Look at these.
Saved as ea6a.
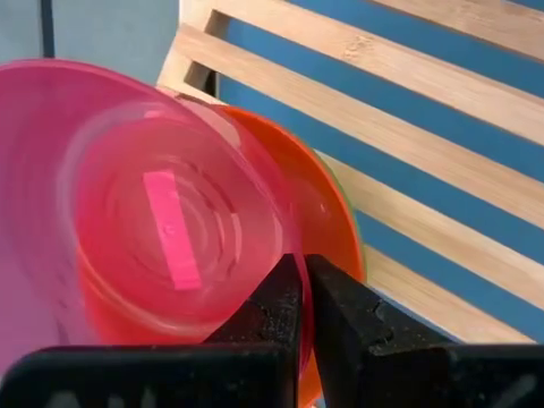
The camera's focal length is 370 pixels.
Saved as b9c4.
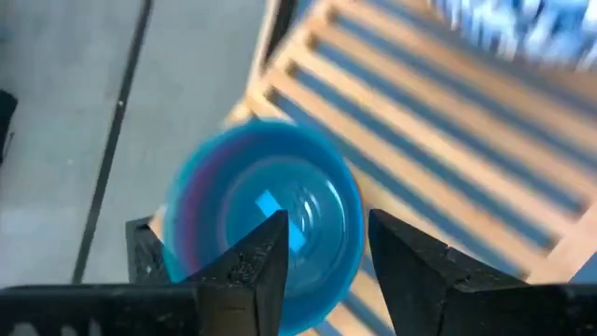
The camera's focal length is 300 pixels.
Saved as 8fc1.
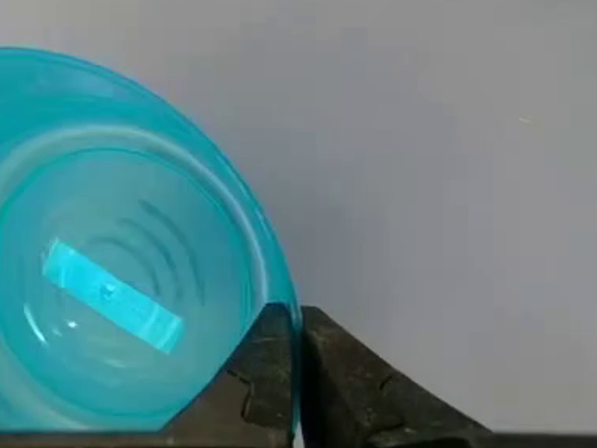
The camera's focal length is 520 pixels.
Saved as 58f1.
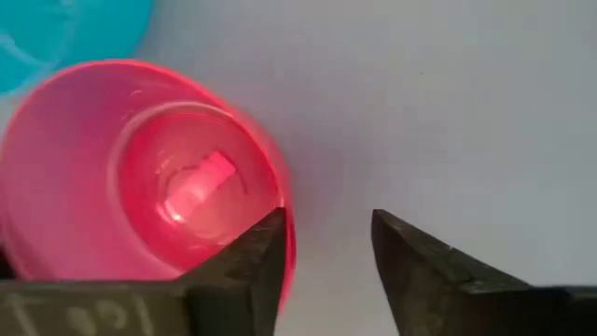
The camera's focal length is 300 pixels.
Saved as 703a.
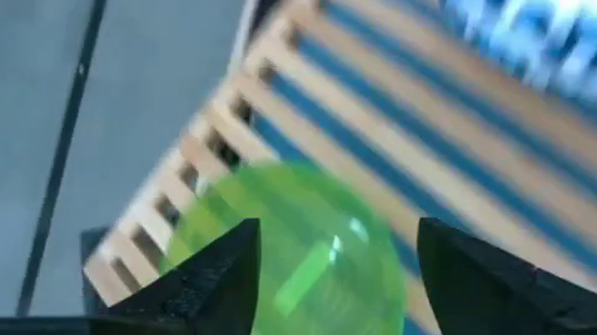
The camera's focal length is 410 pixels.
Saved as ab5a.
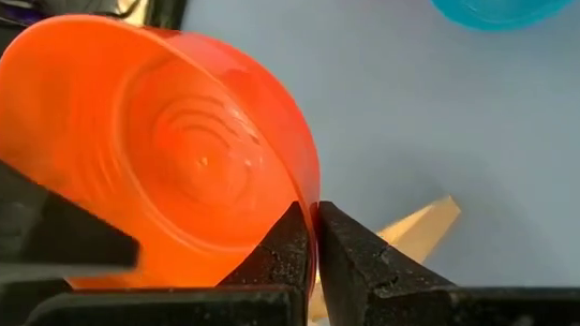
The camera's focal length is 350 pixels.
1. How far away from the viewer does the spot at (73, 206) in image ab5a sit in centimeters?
Looks like 12.1 cm.
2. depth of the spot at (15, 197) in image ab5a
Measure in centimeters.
Estimated at 11.2 cm.
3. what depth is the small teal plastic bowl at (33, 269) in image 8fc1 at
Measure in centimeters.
Looks like 13.9 cm.
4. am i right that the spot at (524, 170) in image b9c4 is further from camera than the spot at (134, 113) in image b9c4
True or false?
False.
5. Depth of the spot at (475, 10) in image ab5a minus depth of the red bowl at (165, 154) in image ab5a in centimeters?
14.4 cm farther.
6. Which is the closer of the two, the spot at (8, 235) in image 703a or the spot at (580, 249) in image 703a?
The spot at (580, 249) in image 703a, I think.
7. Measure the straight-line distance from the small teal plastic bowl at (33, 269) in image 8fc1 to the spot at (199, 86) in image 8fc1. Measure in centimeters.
Around 8.0 cm, point to point.
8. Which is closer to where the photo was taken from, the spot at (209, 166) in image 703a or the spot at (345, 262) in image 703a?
I'd say the spot at (345, 262) in image 703a.
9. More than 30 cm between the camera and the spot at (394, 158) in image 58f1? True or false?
False.
